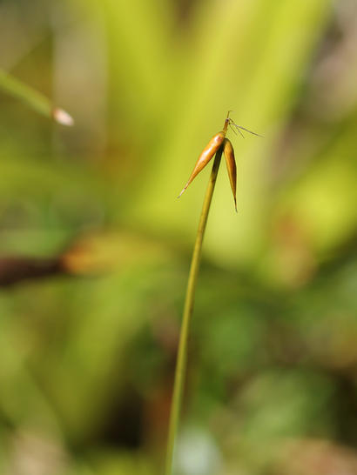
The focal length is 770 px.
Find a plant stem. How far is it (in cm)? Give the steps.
Location: (185, 320)
Endpoints: (167, 474), (219, 150)
Span in the image = sqrt((219 - 167)**2 + (474 - 150)**2) = 328 px
Real span ~ 3.1 cm
Distance from the camera = focal length * real span / span in the image = 770 * 3.1 / 328 = 7.3 cm
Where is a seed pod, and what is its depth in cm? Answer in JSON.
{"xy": [231, 167], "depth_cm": 6.6}
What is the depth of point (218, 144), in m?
0.07
